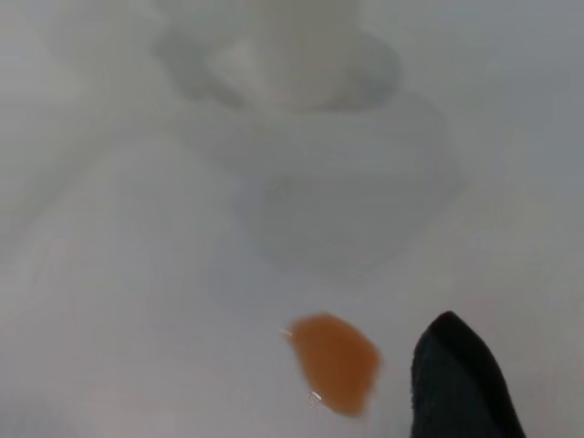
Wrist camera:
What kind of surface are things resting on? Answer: They are on a pale, whitish-grey surface that looks smooth.
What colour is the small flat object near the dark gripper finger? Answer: Orange-brown
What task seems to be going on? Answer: A gripper seems to be near a small flat object on a pale surface, perhaps to pick it up.
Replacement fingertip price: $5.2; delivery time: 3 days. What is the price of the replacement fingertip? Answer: The replacement fingertip costs $5.2.
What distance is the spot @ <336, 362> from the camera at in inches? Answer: 9.4 inches
